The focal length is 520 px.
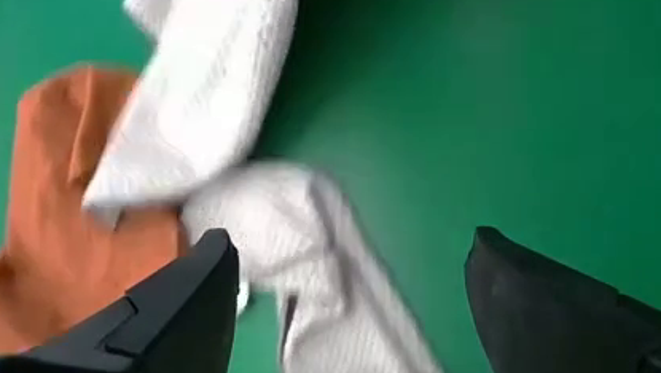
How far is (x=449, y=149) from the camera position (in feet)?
1.168

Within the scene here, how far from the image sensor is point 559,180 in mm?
335

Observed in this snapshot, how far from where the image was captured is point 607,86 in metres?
0.345

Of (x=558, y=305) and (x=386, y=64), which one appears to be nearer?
(x=558, y=305)

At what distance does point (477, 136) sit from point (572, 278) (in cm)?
28.3

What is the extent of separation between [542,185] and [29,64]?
45.3 centimetres

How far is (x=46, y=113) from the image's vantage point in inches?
15.53

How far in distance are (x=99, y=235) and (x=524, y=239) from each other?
0.971 ft

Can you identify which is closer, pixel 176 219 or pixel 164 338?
pixel 164 338

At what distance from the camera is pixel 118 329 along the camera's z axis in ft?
0.208

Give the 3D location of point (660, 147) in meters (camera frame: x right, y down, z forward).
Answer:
(0.204, -0.025, 0.328)

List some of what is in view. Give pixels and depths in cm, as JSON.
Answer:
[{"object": "white towel", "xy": [314, 257], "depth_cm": 32.3}]

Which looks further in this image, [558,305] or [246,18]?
[246,18]

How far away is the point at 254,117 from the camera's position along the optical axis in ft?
1.122

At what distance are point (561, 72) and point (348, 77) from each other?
147mm

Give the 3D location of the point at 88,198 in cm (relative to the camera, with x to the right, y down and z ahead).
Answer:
(-17.6, 0.9, 36.6)

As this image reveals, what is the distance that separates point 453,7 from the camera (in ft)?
1.261

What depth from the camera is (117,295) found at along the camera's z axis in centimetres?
36.8
